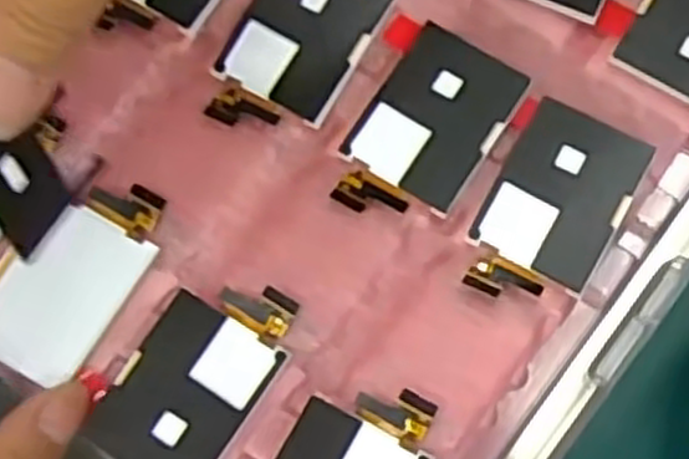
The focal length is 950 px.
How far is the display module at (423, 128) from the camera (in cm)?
26.2
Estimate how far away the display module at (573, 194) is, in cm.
25.7
